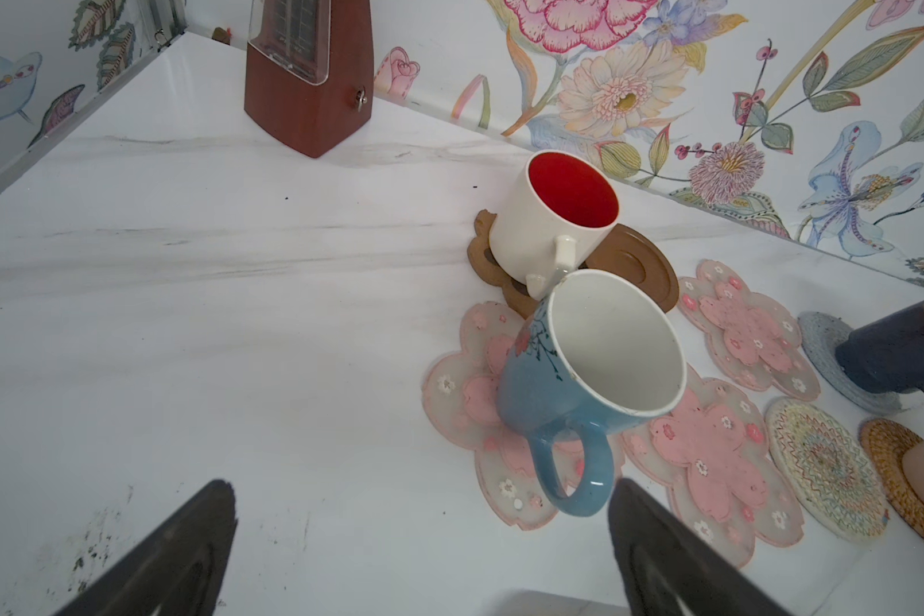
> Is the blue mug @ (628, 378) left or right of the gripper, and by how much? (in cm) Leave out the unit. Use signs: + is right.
+12.6
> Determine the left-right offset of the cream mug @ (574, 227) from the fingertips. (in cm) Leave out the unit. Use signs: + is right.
+11.4
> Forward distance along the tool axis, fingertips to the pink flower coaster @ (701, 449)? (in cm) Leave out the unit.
15.6
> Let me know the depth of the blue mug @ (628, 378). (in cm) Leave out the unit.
23.2
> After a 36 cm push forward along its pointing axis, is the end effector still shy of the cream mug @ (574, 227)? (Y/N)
N.
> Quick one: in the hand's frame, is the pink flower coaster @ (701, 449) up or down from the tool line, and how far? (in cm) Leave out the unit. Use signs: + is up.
-16.1
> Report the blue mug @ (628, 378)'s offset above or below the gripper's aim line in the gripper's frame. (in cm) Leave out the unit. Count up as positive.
-6.4
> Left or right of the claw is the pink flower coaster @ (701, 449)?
right
